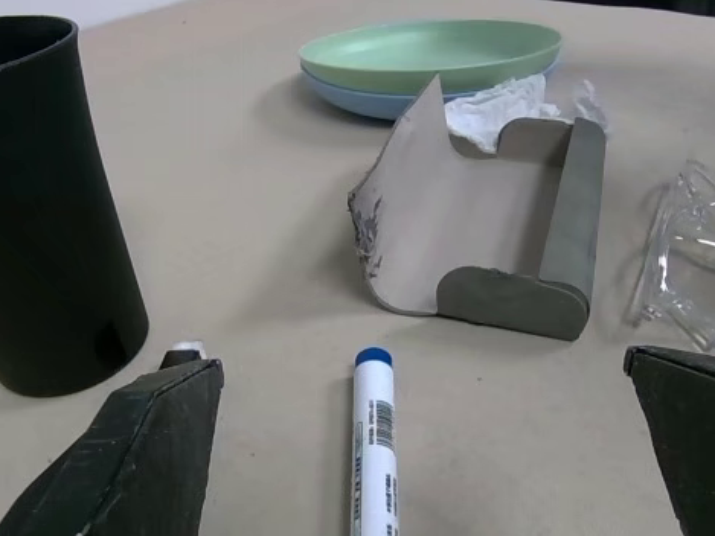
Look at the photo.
Now find how far the spot at (384, 264) is from the light blue plate @ (334, 90). No need to be exact.
18 centimetres

How far away from the viewer does the light blue plate @ (334, 90) sit? No need to be exact.
38 centimetres

Give me the range from the camera to the spot at (384, 264). No need to be exact.
25 centimetres

how far apart the spot at (459, 381) and the spot at (35, 165)
No need to be exact.
14 centimetres

